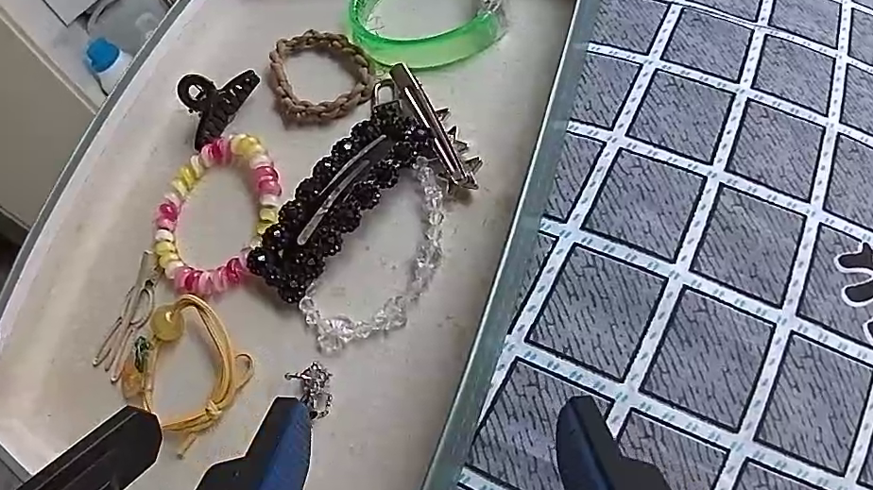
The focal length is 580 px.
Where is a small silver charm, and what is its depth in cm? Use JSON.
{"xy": [312, 381], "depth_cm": 18.6}
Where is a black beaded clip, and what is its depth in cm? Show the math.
Pixel: (364, 164)
Opposite edges: (278, 293), (448, 112)
Span in the image = √((448 - 278)² + (293 - 112)²) = 248 px
Real span ≈ 9.2 cm
Depth = focal length · real span / span in the image = 580 · 9.2 / 248 = 21.5 cm
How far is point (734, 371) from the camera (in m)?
0.158
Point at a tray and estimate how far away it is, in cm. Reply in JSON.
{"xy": [390, 446], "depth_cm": 17.4}
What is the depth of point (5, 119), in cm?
72.2
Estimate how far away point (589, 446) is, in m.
0.098
